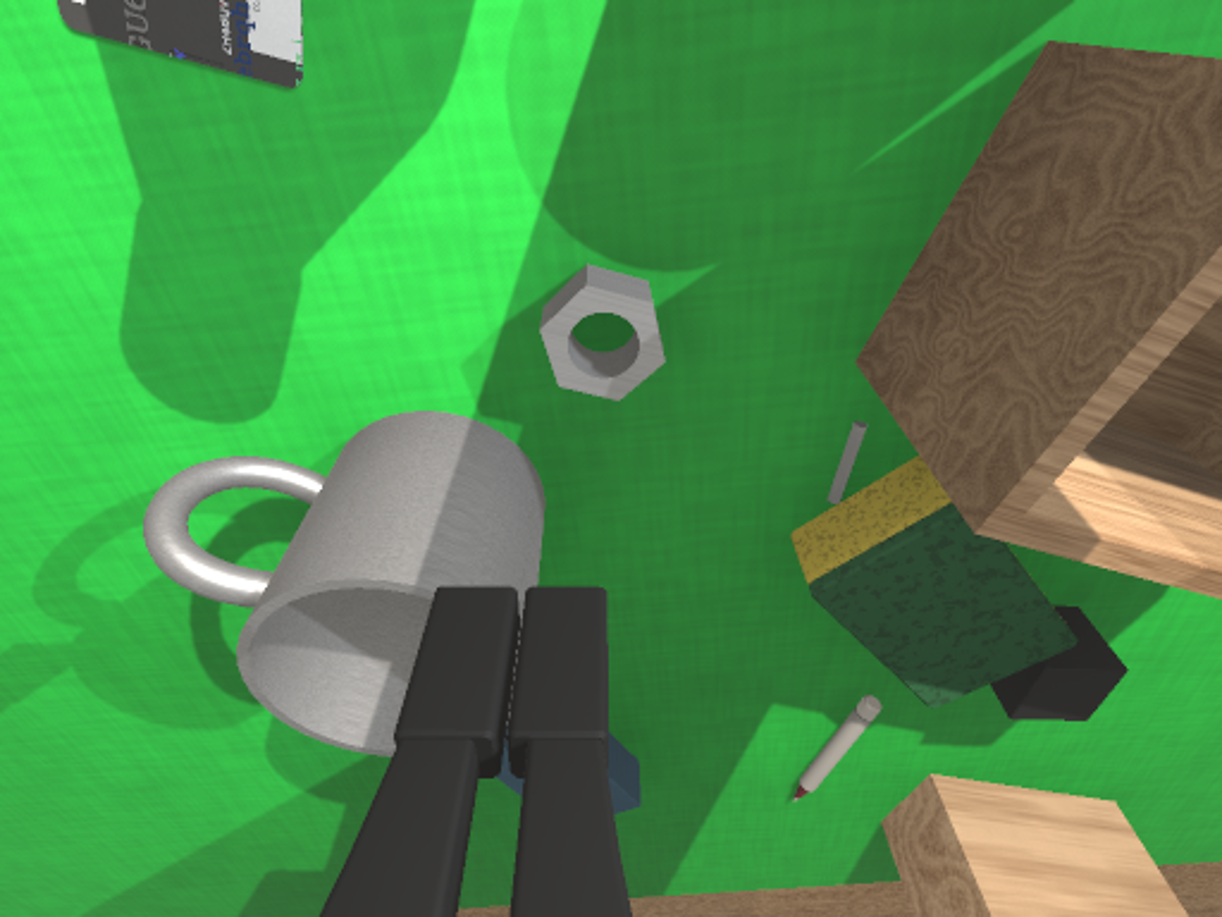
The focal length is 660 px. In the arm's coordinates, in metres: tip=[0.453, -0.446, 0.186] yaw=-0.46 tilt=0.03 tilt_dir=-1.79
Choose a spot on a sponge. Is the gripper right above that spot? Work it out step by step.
Sponge: pixel (927, 588)
Where the gripper would land: (562, 281)
Gap right in the picture ≈ 0.123 m
Gap up in the picture ≈ -0.093 m
Picture right, in the arm's axes = (cos(yaw), sin(yaw)) = (cos(-0.46), sin(-0.46)) = (0.896, -0.444)
Picture up, in the arm's axes = (-sin(yaw), cos(yaw)) = (0.444, 0.896)
Move = gap right × picture right + gap up × picture up = 0.123 × (0.896, -0.444) + (-0.093) × (0.444, 0.896) = (0.069, -0.138) m
Goal = tip + move = (0.453, -0.446) + (0.069, -0.138) = (0.522, -0.584) m
Distance to move = √(0.069² + (-0.138)²) = 0.154 m
Lined up (within 0.02 m)? 0.154 ≥ 0.02, so no
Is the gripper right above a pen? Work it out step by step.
Pen: pixel (838, 746)
Where the gripper would land: (562, 281)
Gap right in the picture ≈ 0.131 m
Gap up in the picture ≈ -0.230 m
Picture right, in the arm's axes = (cos(yaw), sin(yaw)) = (cos(-0.46), sin(-0.46)) = (0.896, -0.444)
Picture up, in the arm's axes = (-sin(yaw), cos(yaw)) = (0.444, 0.896)
Move = gap right × picture right + gap up × picture up = 0.131 × (0.896, -0.444) + (-0.230) × (0.444, 0.896) = (0.015, -0.264) m
Goal = tip + move = (0.453, -0.446) + (0.015, -0.264) = (0.468, -0.710) m
Distance to move = √(0.015² + (-0.264)²) = 0.264 m
Lined up (within 0.02 m)? 0.264 ≥ 0.02, so no
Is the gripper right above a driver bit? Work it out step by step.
Driver bit: pixel (848, 462)
Where the gripper would land: (562, 281)
Gap right in the picture ≈ 0.097 m
Gap up in the picture ≈ -0.061 m
Picture right, in the arm's axes = (cos(yaw), sin(yaw)) = (cos(-0.46), sin(-0.46)) = (0.896, -0.444)
Picture up, in the arm's axes = (-sin(yaw), cos(yaw)) = (0.444, 0.896)
Move = gap right × picture right + gap up × picture up = 0.097 × (0.896, -0.444) + (-0.061) × (0.444, 0.896) = (0.060, -0.098) m
Goal = tip + move = (0.453, -0.446) + (0.060, -0.098) = (0.513, -0.544) m
Distance to move = √(0.060² + (-0.098)²) = 0.115 m
Lined up (within 0.02 m)? 0.115 ≥ 0.02, so no
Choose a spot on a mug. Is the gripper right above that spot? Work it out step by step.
Mug: pixel (361, 531)
Where the gripper would land: (562, 281)
Gap right in the picture ≈ -0.049 m
Gap up in the picture ≈ -0.045 m
Picture right, in the arm's axes = (cos(yaw), sin(yaw)) = (cos(-0.46), sin(-0.46)) = (0.896, -0.444)
Picture up, in the arm's axes = (-sin(yaw), cos(yaw)) = (0.444, 0.896)
Move = gap right × picture right + gap up × picture up = -0.049 × (0.896, -0.444) + (-0.045) × (0.444, 0.896) = (-0.064, -0.019) m
Goal = tip + move = (0.453, -0.446) + (-0.064, -0.019) = (0.389, -0.465) m
Distance to move = √((-0.064)² + (-0.019)²) = 0.067 m
Lined up (within 0.02 m)? 0.067 ≥ 0.02, so no
